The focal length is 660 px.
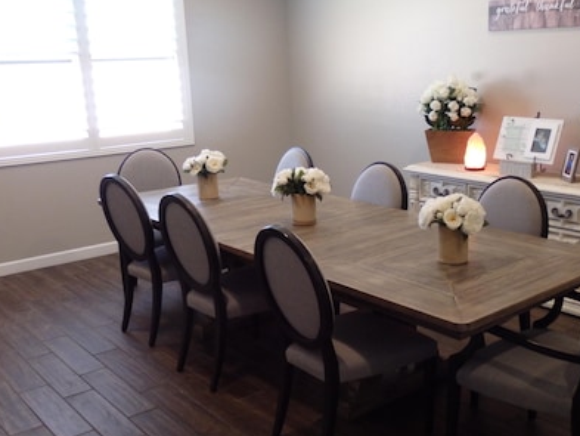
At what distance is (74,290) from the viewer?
15.2 ft

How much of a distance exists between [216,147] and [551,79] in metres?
2.97

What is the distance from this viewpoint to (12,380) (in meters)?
3.33

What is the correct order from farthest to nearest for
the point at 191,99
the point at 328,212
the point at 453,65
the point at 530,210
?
the point at 191,99 → the point at 453,65 → the point at 328,212 → the point at 530,210

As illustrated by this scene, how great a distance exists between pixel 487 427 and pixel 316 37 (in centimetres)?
411

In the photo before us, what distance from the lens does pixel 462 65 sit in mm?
4644

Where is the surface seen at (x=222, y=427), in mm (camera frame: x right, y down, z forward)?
(-285, 886, 2796)

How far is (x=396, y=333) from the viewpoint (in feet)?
8.42

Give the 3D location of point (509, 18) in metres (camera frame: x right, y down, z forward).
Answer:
(1.44, -1.30, 4.25)

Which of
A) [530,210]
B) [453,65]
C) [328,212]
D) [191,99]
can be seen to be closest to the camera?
[530,210]

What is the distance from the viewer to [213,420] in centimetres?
286

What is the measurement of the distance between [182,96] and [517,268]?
12.8ft

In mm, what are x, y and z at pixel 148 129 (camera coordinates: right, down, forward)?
(-1161, -728, 5551)

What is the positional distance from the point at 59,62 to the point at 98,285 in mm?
1692

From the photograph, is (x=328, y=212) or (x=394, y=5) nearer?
(x=328, y=212)

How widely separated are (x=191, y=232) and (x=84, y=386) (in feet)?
3.10

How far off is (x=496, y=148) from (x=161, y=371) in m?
2.50

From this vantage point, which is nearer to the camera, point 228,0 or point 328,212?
point 328,212

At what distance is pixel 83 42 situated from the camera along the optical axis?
5105mm

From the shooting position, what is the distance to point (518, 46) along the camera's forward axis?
13.9 feet

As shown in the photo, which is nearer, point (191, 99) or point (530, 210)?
point (530, 210)

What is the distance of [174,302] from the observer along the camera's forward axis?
4307 millimetres

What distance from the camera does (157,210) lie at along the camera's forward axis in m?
3.72
